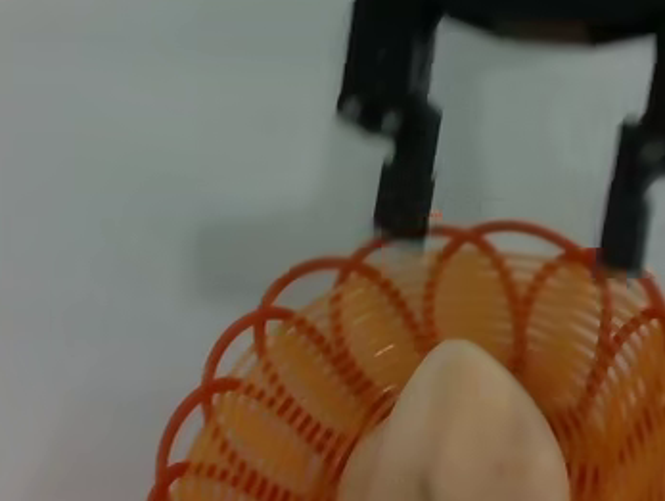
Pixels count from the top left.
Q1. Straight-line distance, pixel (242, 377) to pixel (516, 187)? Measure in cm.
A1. A straight line from pixel (242, 377) to pixel (516, 187) would be 18.1 centimeters long.

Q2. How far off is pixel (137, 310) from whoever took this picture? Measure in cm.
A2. Pixel (137, 310) has a depth from the camera of 41.4 centimeters.

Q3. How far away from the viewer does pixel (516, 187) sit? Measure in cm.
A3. Seen from the camera, pixel (516, 187) lies at a depth of 45.7 centimeters.

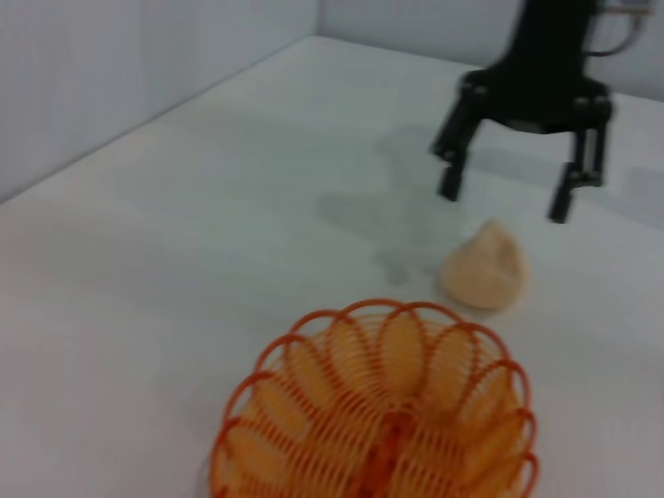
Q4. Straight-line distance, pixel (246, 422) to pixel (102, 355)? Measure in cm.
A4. A straight line from pixel (246, 422) to pixel (102, 355) would be 13.1 centimeters long.

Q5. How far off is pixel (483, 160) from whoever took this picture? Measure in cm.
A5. Pixel (483, 160) has a depth from the camera of 62.8 centimeters.

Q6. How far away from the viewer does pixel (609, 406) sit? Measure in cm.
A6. Seen from the camera, pixel (609, 406) lies at a depth of 36.8 centimeters.

